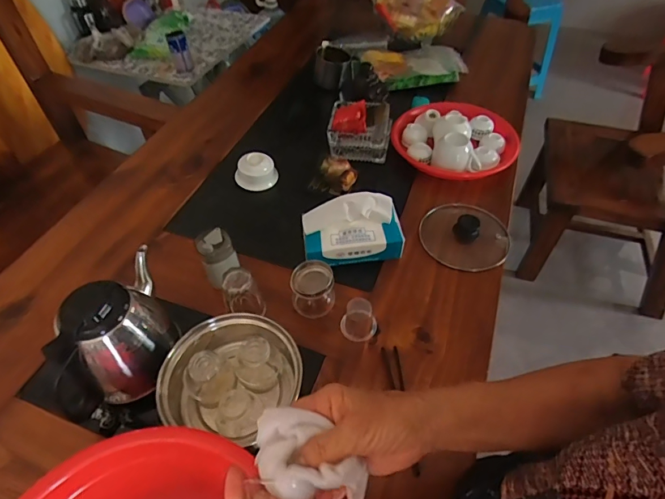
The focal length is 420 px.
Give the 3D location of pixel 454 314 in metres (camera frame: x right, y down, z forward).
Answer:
(0.181, 0.096, 0.622)

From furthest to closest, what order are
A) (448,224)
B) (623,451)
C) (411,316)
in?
1. (448,224)
2. (411,316)
3. (623,451)

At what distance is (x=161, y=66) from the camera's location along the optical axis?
1454 mm

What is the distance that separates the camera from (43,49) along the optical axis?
1.450 meters

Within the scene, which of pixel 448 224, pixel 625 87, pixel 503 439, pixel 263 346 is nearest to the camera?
pixel 503 439

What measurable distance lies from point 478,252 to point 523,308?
84.5cm

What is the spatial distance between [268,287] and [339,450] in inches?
15.03

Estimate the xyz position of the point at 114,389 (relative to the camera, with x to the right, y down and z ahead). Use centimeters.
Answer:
(-27.4, 17.6, 52.5)

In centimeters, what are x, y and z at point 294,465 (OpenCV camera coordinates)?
(-2.7, 15.5, 30.1)

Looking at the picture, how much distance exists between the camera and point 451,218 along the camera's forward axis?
0.789m

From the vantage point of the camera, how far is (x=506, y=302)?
1.447 metres

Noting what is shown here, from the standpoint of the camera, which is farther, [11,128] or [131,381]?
[11,128]

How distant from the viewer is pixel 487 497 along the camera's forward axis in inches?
14.58

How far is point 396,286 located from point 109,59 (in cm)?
142.0

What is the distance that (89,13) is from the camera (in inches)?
59.71

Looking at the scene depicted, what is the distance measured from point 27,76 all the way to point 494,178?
1.378 metres

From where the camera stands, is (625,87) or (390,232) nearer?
(390,232)

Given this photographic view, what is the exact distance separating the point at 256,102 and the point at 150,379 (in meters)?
0.752

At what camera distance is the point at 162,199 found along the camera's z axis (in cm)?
81.6

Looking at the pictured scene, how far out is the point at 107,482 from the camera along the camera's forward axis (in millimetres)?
440

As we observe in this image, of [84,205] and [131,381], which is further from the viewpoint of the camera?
[84,205]

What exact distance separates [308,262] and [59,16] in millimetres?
1587

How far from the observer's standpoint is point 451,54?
1.081 metres
